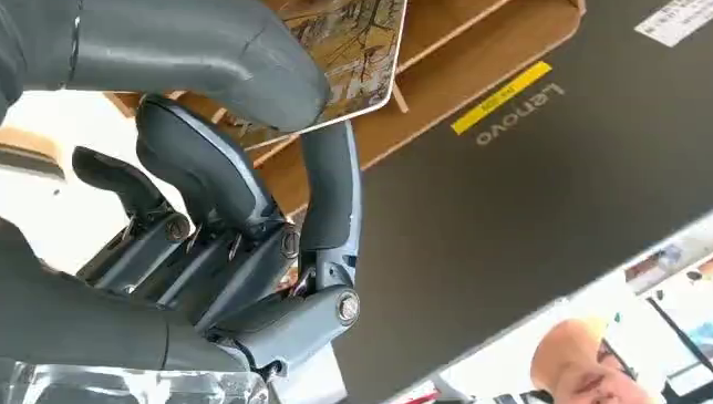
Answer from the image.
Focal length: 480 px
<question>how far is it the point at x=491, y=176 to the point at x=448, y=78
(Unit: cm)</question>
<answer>approximately 8.9 cm</answer>
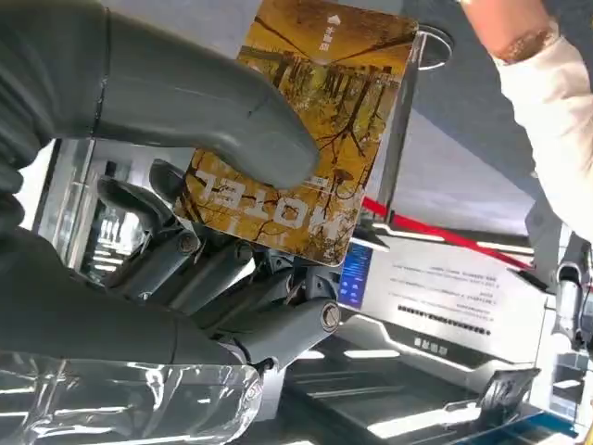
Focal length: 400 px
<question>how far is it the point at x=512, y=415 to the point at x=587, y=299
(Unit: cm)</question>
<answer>approximately 360.0 cm</answer>
